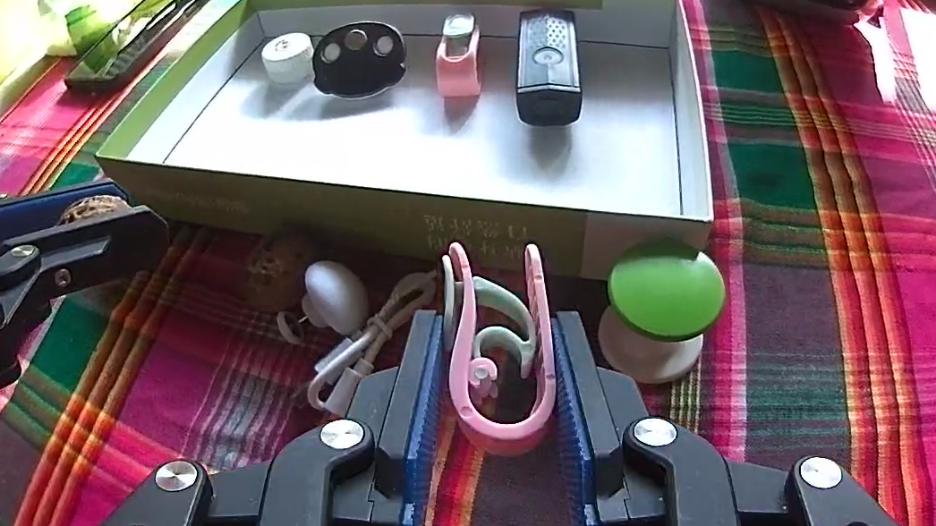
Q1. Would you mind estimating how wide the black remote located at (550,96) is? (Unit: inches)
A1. Approximately 1.0 inches

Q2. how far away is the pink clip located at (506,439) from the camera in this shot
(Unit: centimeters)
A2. Approximately 10.0 centimeters

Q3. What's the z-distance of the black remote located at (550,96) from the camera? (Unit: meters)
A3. Approximately 0.220 meters

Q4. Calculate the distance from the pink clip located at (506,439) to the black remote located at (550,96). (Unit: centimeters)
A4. Approximately 15.0 centimeters

